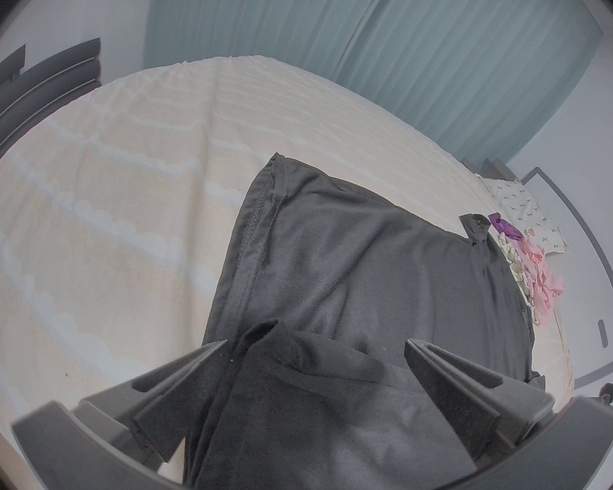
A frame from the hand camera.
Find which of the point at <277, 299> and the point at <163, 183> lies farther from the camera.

the point at <163, 183>

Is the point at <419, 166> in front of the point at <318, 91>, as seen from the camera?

yes

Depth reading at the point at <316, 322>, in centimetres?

11.7cm

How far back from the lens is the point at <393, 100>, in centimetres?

108.2cm

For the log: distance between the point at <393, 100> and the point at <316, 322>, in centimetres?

157.4cm

